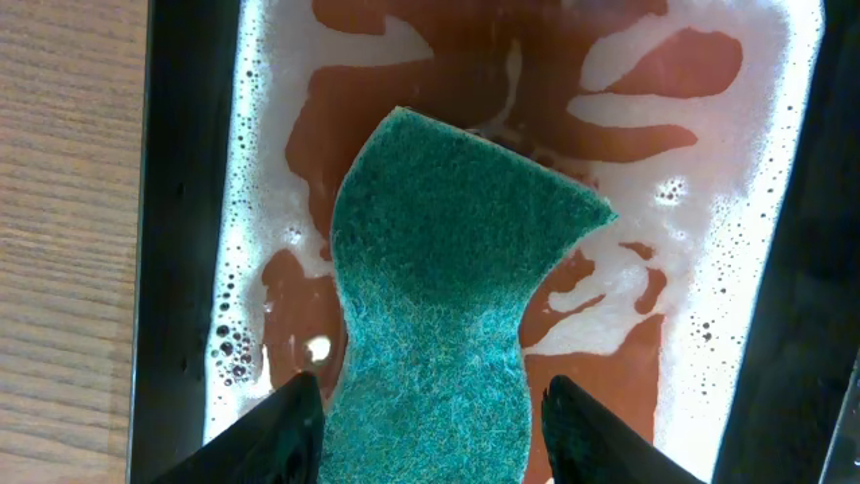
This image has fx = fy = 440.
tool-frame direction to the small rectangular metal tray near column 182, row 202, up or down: up
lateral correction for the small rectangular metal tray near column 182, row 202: left
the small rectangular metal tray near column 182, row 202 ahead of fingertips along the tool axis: 35 mm
